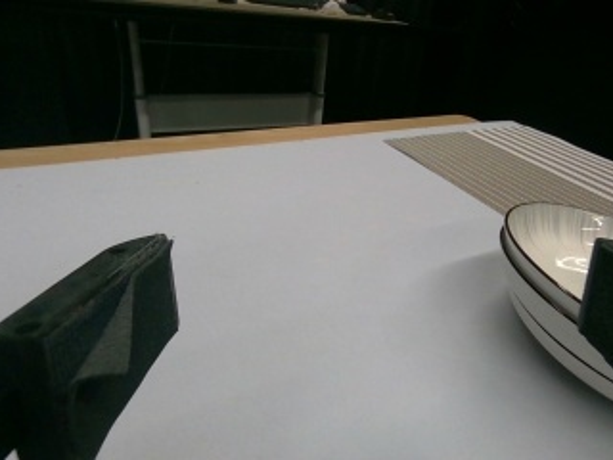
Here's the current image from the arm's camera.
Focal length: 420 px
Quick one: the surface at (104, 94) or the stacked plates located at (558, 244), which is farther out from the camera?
Ranking the stacked plates located at (558, 244) and the surface at (104, 94) by depth, the farther comes out as the surface at (104, 94).
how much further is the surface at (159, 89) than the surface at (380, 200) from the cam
The depth of the surface at (159, 89) exceeds that of the surface at (380, 200) by 48.1 inches.
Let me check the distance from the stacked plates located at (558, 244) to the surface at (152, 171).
Measured point to point, the stacked plates located at (558, 244) and the surface at (152, 171) are 13.9 inches apart.
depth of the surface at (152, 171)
The surface at (152, 171) appears at a camera distance of 15.7 inches.
